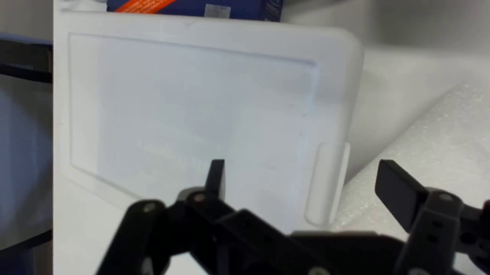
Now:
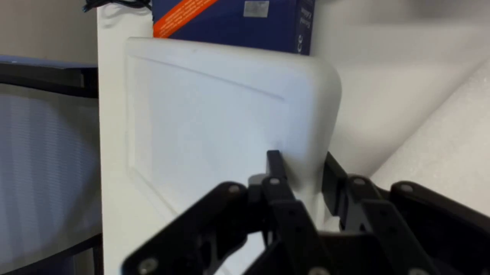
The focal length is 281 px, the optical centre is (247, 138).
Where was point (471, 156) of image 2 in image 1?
hidden
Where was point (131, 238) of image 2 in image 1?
[83, 240]
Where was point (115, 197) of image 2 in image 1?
[68, 195]
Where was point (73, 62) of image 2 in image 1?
[39, 41]
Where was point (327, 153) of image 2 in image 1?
moved
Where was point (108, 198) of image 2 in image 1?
[61, 195]
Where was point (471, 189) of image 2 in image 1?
hidden
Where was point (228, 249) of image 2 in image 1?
on the gripper
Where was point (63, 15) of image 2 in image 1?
out of view
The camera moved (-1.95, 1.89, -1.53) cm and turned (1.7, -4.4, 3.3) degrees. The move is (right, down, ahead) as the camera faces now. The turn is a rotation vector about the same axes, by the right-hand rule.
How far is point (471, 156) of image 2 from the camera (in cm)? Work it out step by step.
Match in image 1: hidden, so can't triangulate
Estimated depth ≈ 20.8 cm
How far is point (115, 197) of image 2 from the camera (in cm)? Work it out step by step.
Match in image 1: (68, 195)
Lens distortion: small
Without the rotation = (68, 195) rotated by (-1.7, 4.4, -3.3) degrees = (99, 210)
Disparity in x = 99 − 115 = -16 px
Pixels from centre = 99 − 247 = -148 px
Depth = (focal length × move right − pixels from centre × move ahead) / disparity = (281 × (-1.95) − (-148) × (-1.53)) / (-16) = (-547.95 − 226.44) / (-16) = -774.39 / (-16) = 48.4 cm
